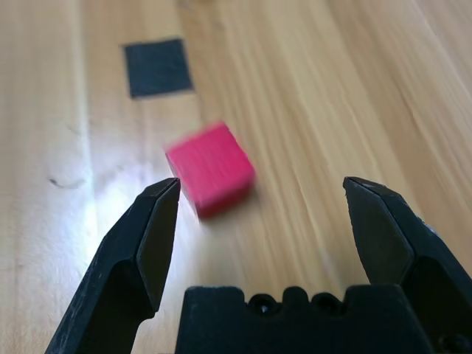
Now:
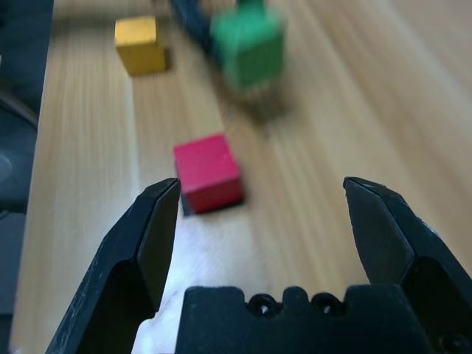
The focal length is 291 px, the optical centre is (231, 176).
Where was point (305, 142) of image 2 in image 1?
[262, 37]
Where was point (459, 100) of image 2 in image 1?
[419, 12]
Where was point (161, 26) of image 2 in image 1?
out of view
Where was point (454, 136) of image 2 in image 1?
[407, 45]
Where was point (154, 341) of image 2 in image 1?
[94, 209]
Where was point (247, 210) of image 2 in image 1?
[196, 96]
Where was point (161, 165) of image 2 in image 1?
[109, 46]
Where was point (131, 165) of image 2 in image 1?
[75, 44]
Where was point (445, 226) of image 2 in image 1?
[383, 124]
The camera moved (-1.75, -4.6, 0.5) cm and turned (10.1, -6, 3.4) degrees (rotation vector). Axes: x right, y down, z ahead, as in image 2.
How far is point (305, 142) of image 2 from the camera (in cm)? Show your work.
Same point in image 1: (262, 37)
Lens distortion: small
Without the rotation = (262, 37) rotated by (-10.1, 6, -3.4) degrees = (284, 92)
Parallax in y = 92 - 142 = -50 px
Pixels from centre = 92 - 176 = -84 px
Depth = (focal length × move down - pixels from centre × move ahead) / parallax = (291 × (-4.6) - (-84) × 0.5) / (-50) = (-1338.6 - (-42)) / (-50) = -1296.6 / (-50) = 25.9 cm
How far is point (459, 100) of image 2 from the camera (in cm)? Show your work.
Same point in image 1: (419, 12)
Lens distortion: small
Without the rotation = (419, 12) rotated by (-10.1, 6, -3.4) degrees = (438, 54)
Parallax in y = 54 - 100 = -46 px
Pixels from centre = 54 - 176 = -122 px
Depth = (focal length × move down - pixels from centre × move ahead) / parallax = (291 × (-4.6) - (-122) × 0.5) / (-46) = (-1338.6 - (-61)) / (-46) = -1277.6 / (-46) = 27.8 cm
